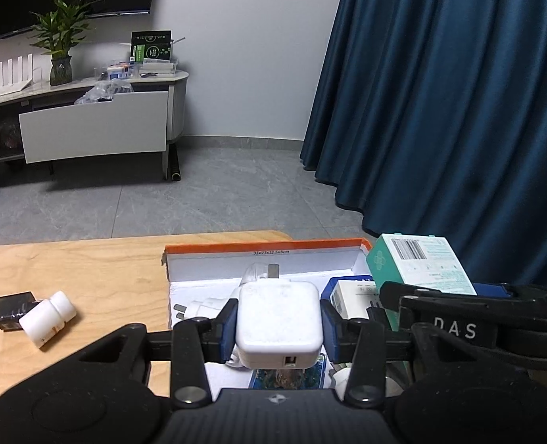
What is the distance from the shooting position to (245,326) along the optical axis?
0.407 ft

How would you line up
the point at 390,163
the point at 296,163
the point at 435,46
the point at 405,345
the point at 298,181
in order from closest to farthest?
1. the point at 405,345
2. the point at 435,46
3. the point at 390,163
4. the point at 298,181
5. the point at 296,163

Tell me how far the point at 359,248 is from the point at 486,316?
0.254 meters

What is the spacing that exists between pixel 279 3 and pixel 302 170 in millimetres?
886

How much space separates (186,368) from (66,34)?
1.326 meters

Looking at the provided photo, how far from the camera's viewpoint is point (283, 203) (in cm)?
121.9

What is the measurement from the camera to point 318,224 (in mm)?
1133

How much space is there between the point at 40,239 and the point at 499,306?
111.6 centimetres

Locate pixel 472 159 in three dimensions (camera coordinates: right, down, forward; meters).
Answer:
(0.566, -0.190, 0.702)

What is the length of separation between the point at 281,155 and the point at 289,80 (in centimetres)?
42.6

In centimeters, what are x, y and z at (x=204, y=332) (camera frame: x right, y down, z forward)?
(-2.6, 4.1, 10.4)

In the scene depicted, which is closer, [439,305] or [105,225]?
[439,305]

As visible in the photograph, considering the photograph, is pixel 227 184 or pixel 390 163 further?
pixel 227 184

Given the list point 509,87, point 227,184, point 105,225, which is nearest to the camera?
point 509,87

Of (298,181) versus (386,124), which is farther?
(298,181)

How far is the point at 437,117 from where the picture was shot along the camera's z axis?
0.823 meters

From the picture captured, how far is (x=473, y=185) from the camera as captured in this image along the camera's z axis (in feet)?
2.356

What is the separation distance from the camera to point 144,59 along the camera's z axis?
1.086 meters

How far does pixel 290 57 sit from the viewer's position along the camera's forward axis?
53.17 inches

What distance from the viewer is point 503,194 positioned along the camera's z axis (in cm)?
60.9

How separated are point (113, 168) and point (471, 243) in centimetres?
143.5

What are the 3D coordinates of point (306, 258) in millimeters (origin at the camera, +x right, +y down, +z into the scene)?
(37, 41, 330)

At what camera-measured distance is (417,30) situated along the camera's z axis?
816 mm
